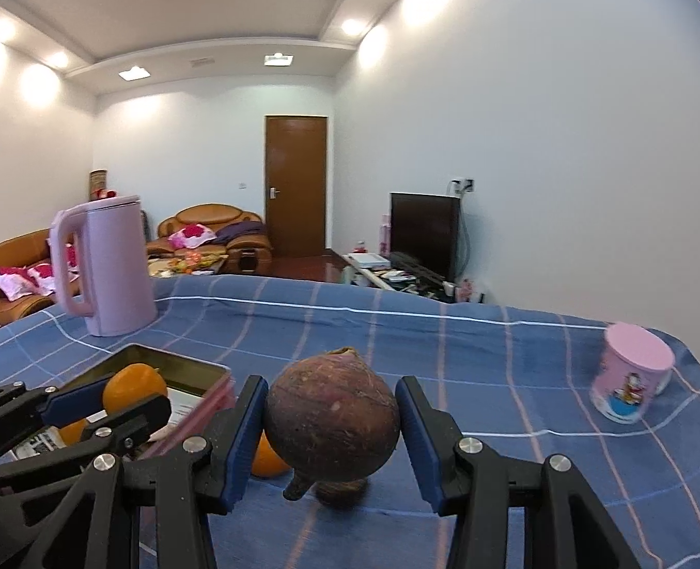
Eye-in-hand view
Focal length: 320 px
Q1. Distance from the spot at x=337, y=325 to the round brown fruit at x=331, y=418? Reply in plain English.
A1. About 0.3m apart.

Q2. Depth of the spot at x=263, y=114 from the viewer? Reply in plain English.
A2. I'd estimate 3.8m.

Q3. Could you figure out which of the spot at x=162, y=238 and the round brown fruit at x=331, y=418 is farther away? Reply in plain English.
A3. Looks like the spot at x=162, y=238.

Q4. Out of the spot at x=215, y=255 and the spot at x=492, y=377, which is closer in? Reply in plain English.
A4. The spot at x=492, y=377, it seems.

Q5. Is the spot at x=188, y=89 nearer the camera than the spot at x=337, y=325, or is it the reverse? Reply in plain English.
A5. I'd say the spot at x=337, y=325.

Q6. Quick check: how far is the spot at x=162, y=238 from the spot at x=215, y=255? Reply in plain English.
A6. approx 1.4m

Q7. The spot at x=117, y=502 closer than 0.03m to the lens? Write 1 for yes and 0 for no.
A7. 0

